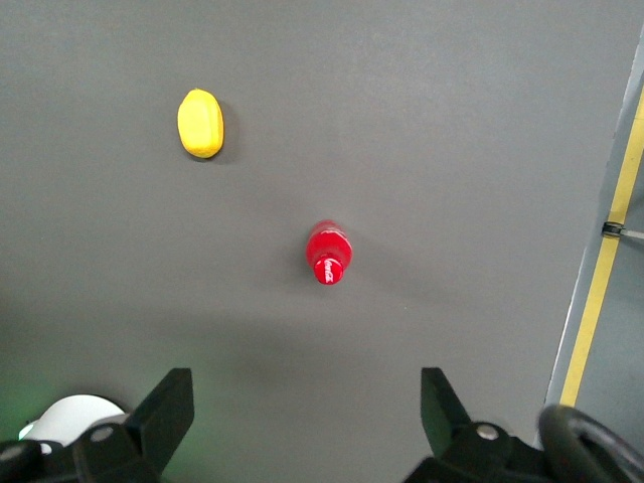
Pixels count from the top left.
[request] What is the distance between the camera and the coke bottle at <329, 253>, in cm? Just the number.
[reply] 36.6
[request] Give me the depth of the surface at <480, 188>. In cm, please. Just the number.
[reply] 52.6
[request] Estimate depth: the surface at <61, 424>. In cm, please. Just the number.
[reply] 52.3
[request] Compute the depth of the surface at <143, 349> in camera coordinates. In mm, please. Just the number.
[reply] 559
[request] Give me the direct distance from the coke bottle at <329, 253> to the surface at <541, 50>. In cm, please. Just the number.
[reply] 39.9
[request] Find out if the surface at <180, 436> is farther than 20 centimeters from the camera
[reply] No.
